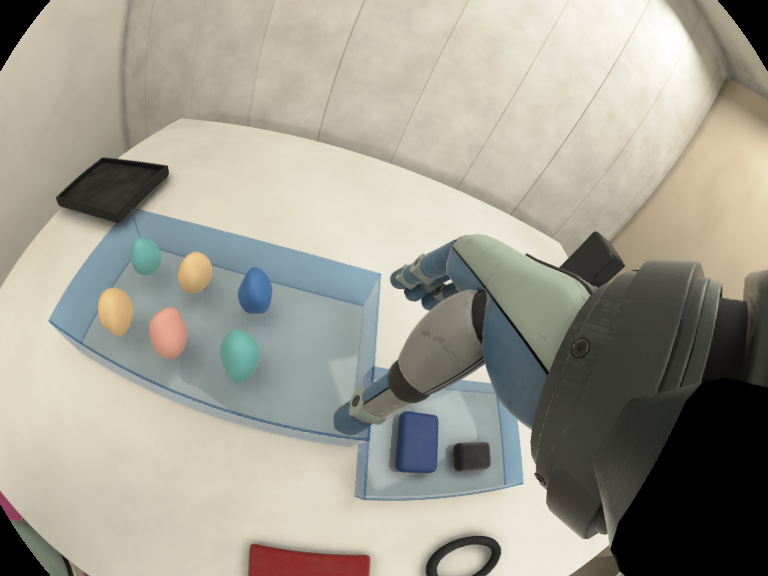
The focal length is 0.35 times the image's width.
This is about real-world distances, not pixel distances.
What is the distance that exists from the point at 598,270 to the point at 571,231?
0.611m

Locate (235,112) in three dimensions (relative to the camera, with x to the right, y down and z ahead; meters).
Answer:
(-0.583, -0.689, 0.769)

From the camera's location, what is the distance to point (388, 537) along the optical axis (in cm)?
24.1

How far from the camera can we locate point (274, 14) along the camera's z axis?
0.490 metres

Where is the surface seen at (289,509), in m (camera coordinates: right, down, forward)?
(-0.116, 0.271, 0.231)

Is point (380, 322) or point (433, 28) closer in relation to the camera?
point (380, 322)

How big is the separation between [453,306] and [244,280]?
11.97 inches

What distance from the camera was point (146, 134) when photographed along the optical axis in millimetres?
751

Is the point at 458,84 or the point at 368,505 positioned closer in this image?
the point at 368,505

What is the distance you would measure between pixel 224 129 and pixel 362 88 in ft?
1.663

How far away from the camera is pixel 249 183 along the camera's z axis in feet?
1.850

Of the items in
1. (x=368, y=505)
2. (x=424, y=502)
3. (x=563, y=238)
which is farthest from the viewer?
(x=563, y=238)

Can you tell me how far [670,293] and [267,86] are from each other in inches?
43.55

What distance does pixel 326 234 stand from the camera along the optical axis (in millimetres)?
544

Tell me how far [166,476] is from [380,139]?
1.084m

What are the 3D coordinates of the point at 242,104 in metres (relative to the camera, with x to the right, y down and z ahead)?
(-0.544, -0.705, 0.747)

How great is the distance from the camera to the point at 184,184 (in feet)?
1.595

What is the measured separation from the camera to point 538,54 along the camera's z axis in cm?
55.1

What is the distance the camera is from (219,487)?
0.214 m

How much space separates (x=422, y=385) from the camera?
0.085 metres

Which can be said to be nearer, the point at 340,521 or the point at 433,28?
the point at 340,521

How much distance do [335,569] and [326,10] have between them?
50.27 inches

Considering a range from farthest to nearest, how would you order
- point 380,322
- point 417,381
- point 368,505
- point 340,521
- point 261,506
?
point 380,322, point 368,505, point 340,521, point 261,506, point 417,381
